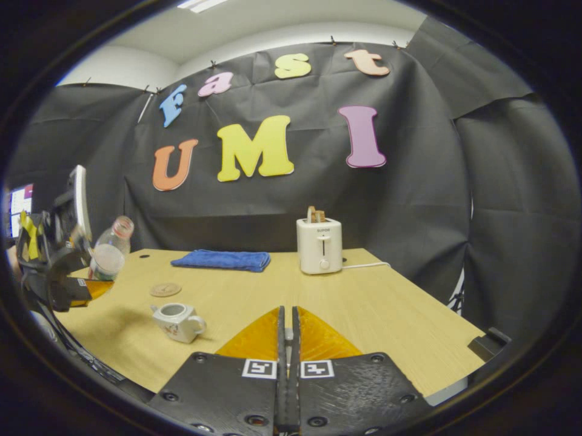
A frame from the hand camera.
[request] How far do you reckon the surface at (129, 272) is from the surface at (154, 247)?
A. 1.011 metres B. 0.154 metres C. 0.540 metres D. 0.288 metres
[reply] C. 0.540 metres
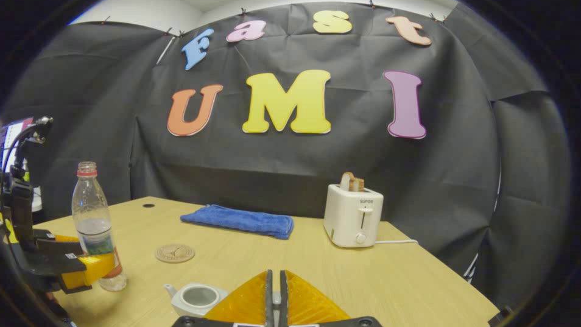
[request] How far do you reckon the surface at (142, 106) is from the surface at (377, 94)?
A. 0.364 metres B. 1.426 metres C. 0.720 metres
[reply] B. 1.426 metres
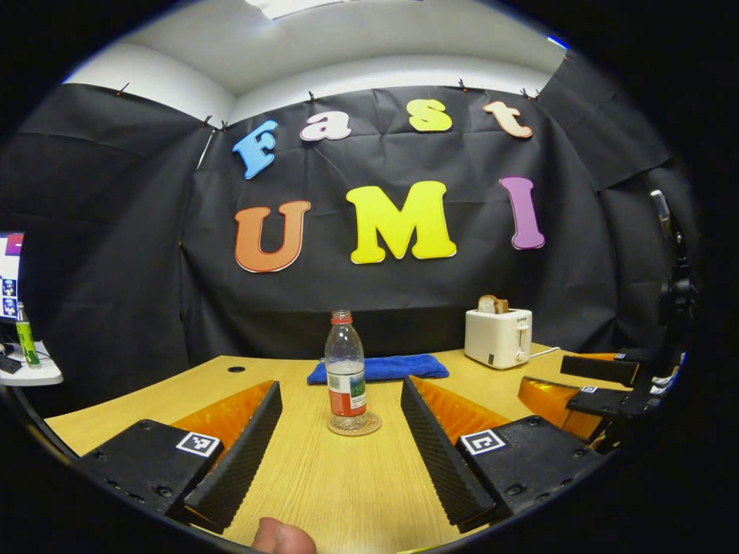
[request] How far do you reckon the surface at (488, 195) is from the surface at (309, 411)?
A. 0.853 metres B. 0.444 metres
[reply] A. 0.853 metres
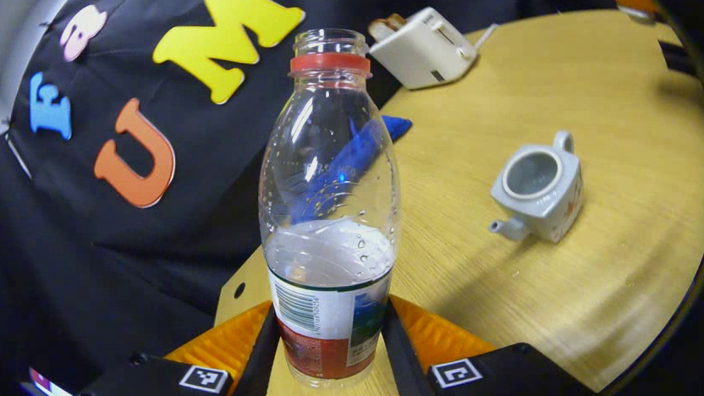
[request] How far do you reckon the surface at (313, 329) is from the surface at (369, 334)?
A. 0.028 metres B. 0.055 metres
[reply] A. 0.028 metres
